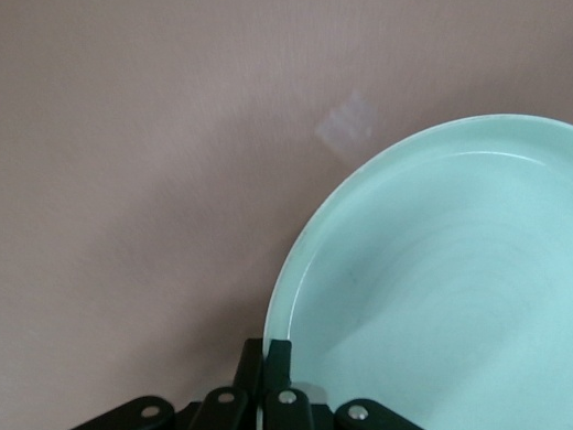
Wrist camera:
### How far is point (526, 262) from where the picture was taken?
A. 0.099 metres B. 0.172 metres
B.

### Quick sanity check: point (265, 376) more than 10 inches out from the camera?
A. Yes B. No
B.

